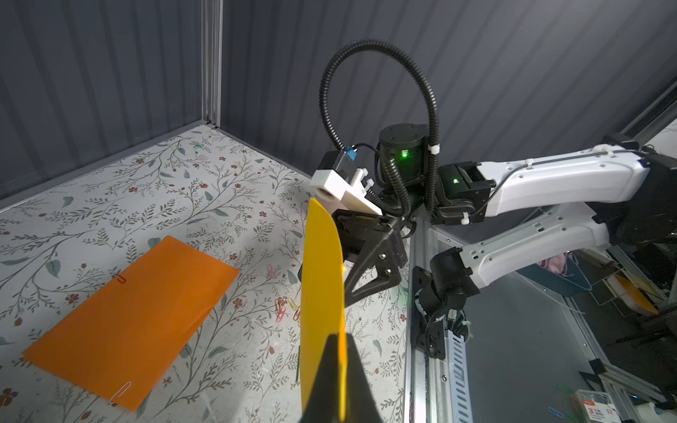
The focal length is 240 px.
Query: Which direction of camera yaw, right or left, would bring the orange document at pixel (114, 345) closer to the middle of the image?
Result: left
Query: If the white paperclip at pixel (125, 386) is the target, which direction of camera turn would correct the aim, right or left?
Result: left
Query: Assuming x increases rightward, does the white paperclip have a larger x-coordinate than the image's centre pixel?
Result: no
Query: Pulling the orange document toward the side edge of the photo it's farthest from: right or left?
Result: right
